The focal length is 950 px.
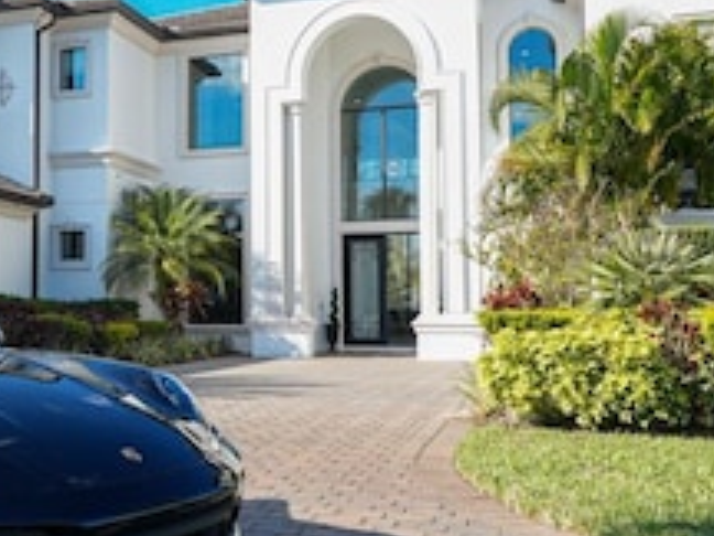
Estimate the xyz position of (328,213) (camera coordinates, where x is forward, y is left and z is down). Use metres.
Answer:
(20.50, 0.72, -1.19)

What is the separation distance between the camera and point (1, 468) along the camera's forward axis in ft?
8.55

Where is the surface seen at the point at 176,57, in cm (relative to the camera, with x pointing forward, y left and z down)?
(2161, 426, -492)

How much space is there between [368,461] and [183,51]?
16.4m

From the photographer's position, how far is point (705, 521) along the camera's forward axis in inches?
201

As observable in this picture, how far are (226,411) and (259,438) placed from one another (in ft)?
5.98

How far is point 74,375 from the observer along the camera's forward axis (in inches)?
141

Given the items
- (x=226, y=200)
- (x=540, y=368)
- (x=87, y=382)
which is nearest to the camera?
(x=87, y=382)

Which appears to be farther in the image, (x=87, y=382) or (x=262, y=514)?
(x=262, y=514)

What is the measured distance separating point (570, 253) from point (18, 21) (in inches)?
520

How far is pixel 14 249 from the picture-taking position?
18.6 meters

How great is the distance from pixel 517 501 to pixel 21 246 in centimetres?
1547

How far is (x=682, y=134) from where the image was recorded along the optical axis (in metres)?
12.6

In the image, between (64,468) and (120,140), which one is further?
(120,140)

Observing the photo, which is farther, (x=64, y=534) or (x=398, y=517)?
(x=398, y=517)

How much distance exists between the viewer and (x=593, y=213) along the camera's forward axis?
12.5 meters

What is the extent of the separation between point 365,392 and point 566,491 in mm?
6451

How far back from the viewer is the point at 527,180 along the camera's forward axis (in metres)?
13.6

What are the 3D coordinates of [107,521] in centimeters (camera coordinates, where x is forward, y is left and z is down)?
(266, 72, 73)

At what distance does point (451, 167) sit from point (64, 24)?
29.0 feet

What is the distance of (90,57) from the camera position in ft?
65.0

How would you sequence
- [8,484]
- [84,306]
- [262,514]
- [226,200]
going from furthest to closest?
[226,200]
[84,306]
[262,514]
[8,484]

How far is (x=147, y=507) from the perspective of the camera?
2794mm
